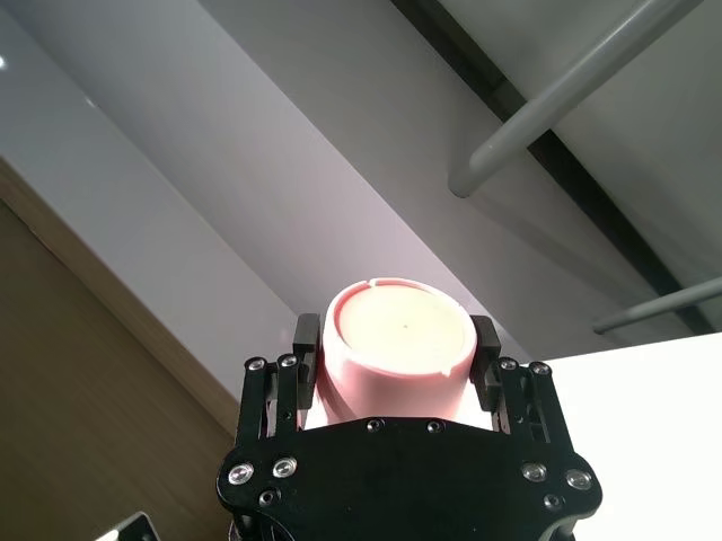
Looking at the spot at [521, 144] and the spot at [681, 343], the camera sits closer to the spot at [681, 343].
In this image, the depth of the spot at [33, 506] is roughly 78cm.
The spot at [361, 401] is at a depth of 15cm.
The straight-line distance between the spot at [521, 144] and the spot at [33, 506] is 102cm.
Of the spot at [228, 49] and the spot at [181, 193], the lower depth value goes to the spot at [228, 49].
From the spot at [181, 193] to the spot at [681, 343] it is 102cm.
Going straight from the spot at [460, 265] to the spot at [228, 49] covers 49cm.
